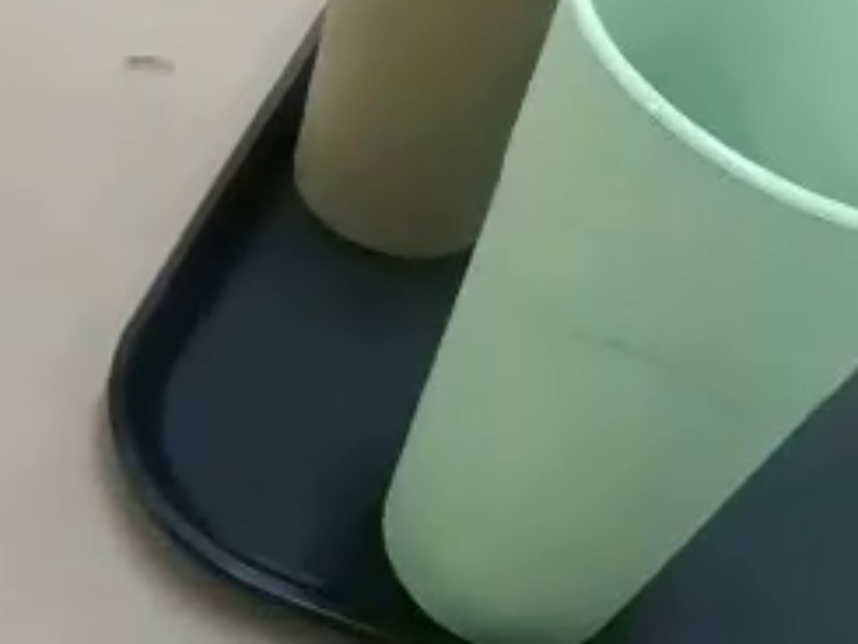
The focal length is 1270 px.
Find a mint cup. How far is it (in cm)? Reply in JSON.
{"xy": [698, 278], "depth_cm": 19.9}
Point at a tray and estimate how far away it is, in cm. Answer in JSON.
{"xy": [849, 593], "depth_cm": 34.9}
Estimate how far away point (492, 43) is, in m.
0.319
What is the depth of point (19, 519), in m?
0.281
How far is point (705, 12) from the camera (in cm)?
25.0
